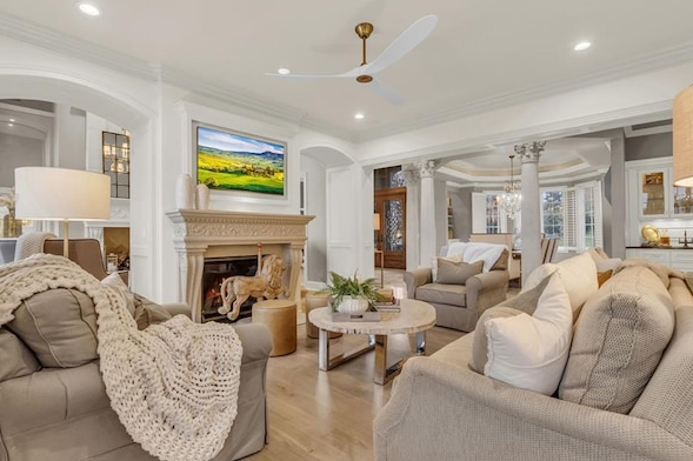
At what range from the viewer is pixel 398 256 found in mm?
10482

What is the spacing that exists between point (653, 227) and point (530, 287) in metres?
5.65

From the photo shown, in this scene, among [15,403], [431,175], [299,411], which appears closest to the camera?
[15,403]

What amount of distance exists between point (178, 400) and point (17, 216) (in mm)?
1732

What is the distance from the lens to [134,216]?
148 inches

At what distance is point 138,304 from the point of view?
1762 millimetres

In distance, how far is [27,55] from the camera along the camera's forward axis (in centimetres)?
280

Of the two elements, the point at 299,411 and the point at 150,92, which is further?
the point at 150,92

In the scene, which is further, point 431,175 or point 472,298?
point 431,175

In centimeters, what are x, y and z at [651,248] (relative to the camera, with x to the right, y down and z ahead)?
(453, 27, 527)

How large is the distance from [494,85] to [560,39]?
0.93 metres

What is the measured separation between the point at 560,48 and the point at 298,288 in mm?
3766

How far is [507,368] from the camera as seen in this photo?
1144mm

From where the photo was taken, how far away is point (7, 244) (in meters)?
3.17

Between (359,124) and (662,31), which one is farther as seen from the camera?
(359,124)

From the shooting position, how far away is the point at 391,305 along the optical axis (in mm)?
2780

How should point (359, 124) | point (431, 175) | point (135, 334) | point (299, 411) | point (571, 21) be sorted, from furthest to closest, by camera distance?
1. point (431, 175)
2. point (359, 124)
3. point (571, 21)
4. point (299, 411)
5. point (135, 334)

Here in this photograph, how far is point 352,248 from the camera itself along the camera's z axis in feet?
19.1

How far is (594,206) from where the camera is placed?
29.8ft

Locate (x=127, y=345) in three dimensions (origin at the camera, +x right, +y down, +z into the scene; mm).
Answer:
(-827, 434, 1320)

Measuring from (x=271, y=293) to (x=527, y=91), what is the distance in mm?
3685

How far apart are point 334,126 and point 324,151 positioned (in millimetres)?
403

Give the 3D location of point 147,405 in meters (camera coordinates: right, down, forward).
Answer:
(-0.74, 0.65, 1.30)
